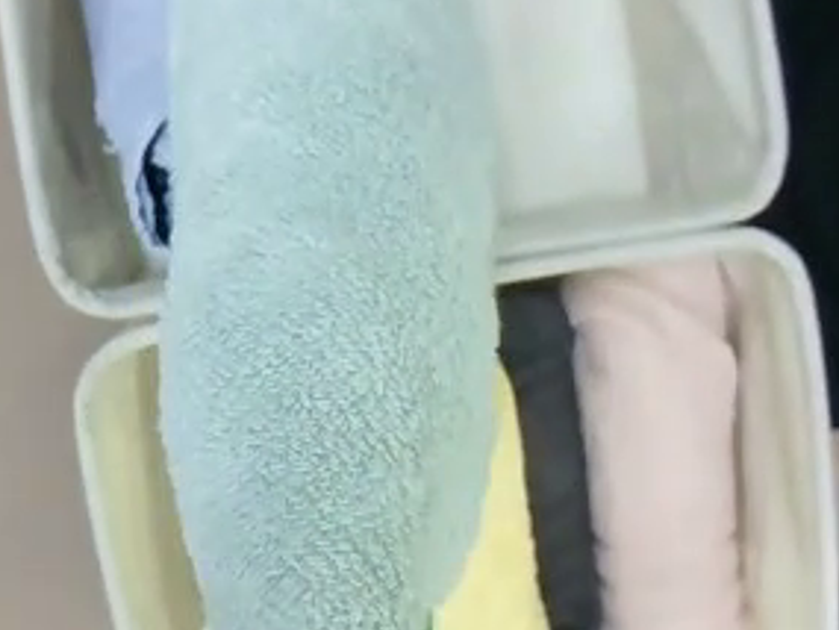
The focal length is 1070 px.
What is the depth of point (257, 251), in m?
0.12
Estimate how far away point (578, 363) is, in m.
0.46
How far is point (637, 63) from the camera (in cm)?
48.2
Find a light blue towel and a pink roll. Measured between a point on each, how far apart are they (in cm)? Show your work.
Light blue towel: pixel (325, 337), depth ≈ 12.3 cm
Pink roll: pixel (652, 354), depth ≈ 44.0 cm
Offset in the image plane ≈ 14.6 cm
Depth offset = 44.0 - 12.3 = 31.7 cm
Distance = √(offset in the image plane² + depth offset²) = √(14.6² + 31.7²) = 34.9 cm
